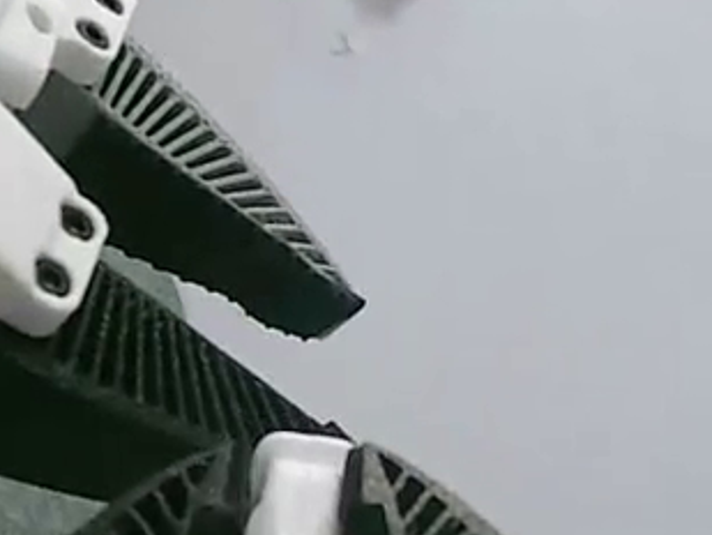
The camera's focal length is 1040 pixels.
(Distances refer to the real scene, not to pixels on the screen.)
distance from point (650, 183) to point (496, 400)? Reply in plain English.
Answer: I'd say 142 mm.
I need to know which of point (496, 400) and point (425, 31) is farther from the camera. Reply in plain English.
Answer: Point (425, 31).
Need to know the nearer one: point (630, 236) or point (224, 266). Reply in plain English.
Answer: Point (224, 266) is nearer the lens.
Checking: how far is point (425, 31) from point (224, 266)? Reply in plain English.
Answer: Close to 496 mm.
Depth to point (694, 148), please. Reply in plain English.
Answer: It's 544 mm away.
Depth reading at point (650, 183)? Reply in plain English.
Answer: 551 mm.
Quick one: depth of point (349, 377)? Reply in plain English.
Answer: 618 mm from the camera.
